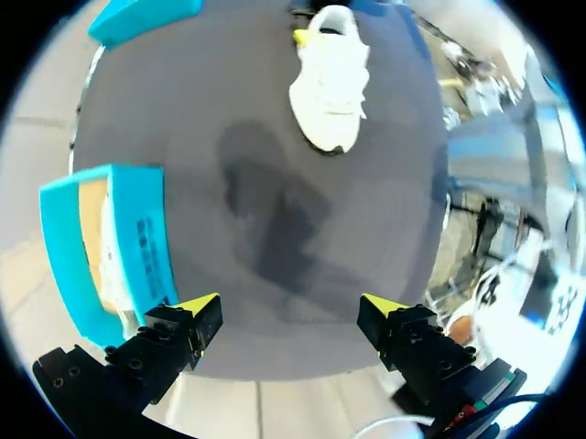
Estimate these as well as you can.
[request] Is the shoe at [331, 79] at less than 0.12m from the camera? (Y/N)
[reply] N.
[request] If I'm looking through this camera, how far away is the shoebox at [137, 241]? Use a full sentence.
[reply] The camera is separated from the shoebox at [137, 241] by 0.22m.
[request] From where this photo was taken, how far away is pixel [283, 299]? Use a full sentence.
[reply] The depth of pixel [283, 299] is 0.38m.
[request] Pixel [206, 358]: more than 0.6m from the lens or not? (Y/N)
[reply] N.
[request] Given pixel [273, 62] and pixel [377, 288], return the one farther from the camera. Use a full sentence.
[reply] When pixel [273, 62] and pixel [377, 288] are compared by camera distance, the farther is pixel [377, 288].
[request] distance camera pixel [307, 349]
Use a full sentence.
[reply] Measured from the camera, pixel [307, 349] is 0.42m away.
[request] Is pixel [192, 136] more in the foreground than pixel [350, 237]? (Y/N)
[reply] Y.
